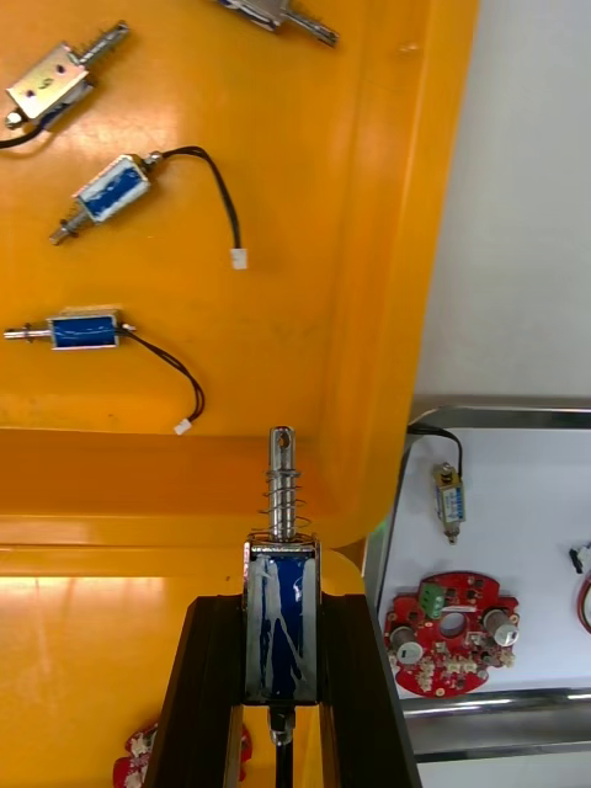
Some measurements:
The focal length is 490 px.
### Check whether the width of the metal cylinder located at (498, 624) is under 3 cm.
yes

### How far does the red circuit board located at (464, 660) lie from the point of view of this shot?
It's 31.3 cm away.

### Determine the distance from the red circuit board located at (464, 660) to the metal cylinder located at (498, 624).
Around 3.8 cm.

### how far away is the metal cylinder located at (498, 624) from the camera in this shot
29.7 cm, roughly.

